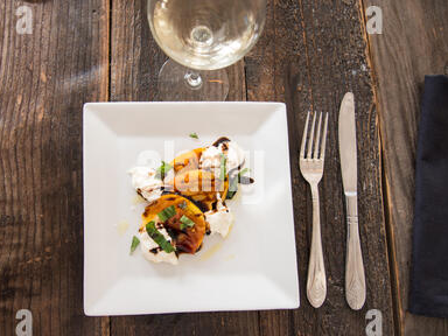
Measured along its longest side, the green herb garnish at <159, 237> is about 3.8 cm.
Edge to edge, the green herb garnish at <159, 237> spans 1.1 cm.
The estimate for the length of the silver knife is 23.6 cm.
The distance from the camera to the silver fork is 57.7 cm.
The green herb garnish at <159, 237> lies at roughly 53.0 cm from the camera.
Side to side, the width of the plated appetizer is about 11.7 cm.
